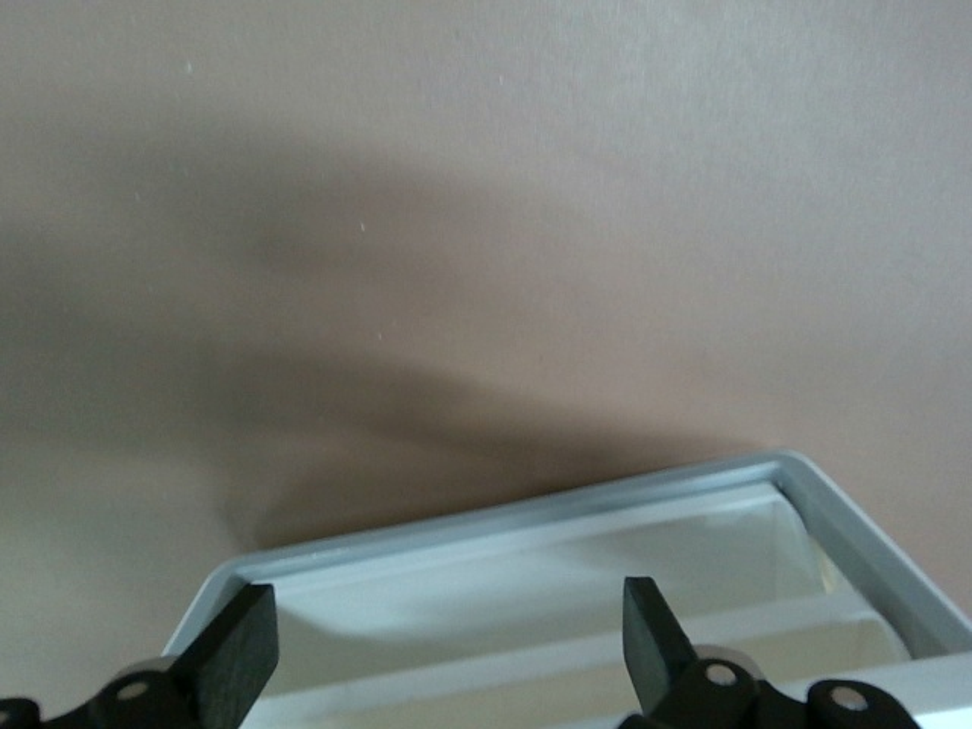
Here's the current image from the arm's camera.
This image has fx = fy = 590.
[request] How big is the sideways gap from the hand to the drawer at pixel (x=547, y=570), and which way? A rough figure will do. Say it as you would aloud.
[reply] Three centimetres right.
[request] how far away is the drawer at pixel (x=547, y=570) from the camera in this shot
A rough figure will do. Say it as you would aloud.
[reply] Twenty-five centimetres.
